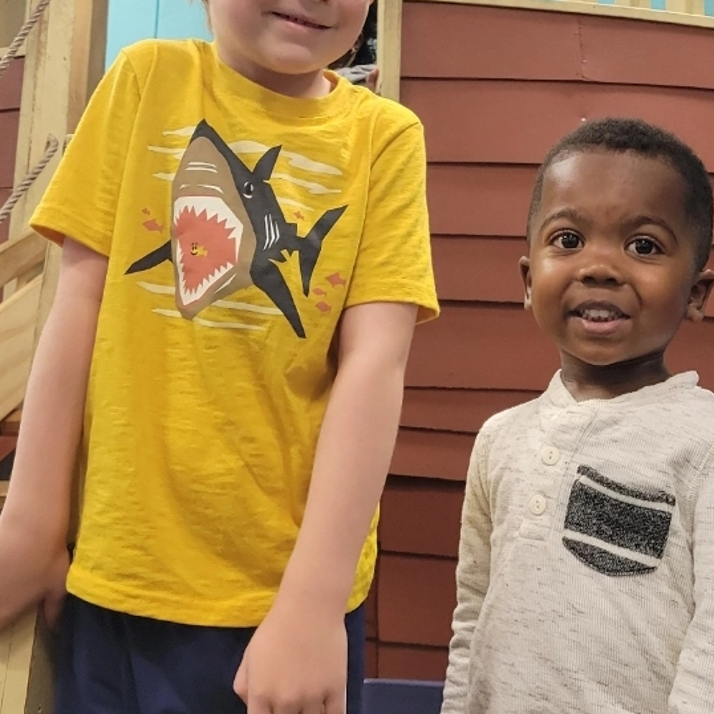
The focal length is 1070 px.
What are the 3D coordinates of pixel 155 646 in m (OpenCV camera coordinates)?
(-0.16, 0.23, 0.90)

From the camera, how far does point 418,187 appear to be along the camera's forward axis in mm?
995

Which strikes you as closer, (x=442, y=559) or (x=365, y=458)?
(x=365, y=458)

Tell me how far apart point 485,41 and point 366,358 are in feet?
4.16

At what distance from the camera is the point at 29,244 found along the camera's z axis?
254 cm

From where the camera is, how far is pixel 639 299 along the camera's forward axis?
95 cm

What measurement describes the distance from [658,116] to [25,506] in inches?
58.4

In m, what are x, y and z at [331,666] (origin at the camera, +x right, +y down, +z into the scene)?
(-0.02, 0.23, 0.85)

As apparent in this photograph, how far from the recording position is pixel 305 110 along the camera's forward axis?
0.99 m

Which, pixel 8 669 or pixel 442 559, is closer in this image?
pixel 8 669

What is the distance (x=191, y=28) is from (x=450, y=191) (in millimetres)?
2271

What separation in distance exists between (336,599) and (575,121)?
4.46 feet

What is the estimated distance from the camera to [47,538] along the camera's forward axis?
92 cm

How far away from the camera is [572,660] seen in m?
0.91

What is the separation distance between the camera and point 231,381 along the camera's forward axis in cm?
91

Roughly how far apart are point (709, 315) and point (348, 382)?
48.4 inches

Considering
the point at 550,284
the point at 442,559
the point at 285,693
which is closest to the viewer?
the point at 285,693

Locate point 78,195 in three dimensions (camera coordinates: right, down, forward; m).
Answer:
(-0.24, -0.14, 0.94)

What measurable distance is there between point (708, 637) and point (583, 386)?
265 mm

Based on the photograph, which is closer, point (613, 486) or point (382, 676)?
point (613, 486)

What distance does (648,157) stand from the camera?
0.98 metres

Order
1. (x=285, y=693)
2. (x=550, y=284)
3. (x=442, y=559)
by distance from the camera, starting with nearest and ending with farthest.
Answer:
(x=285, y=693) < (x=550, y=284) < (x=442, y=559)

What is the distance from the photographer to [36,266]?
8.71 feet
